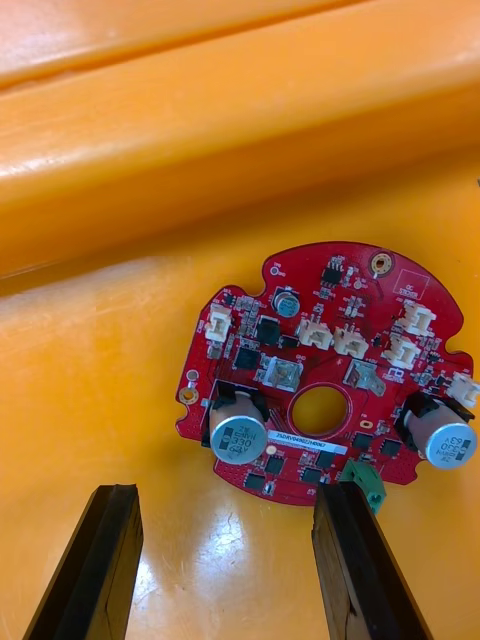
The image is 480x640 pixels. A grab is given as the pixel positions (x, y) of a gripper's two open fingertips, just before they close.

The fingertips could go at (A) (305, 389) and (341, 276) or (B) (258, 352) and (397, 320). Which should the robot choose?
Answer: A

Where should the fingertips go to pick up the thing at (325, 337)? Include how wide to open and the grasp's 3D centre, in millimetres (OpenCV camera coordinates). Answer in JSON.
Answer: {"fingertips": [[313, 380], [345, 289]], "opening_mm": 29, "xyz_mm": [29, 8, 115]}

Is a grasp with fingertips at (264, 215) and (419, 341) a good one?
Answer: No

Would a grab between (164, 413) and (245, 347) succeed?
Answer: No

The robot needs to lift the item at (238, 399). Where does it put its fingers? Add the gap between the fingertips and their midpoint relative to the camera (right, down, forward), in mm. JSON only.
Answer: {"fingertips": [[173, 410], [299, 422]], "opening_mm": 39, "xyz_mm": [2, 32, 118]}

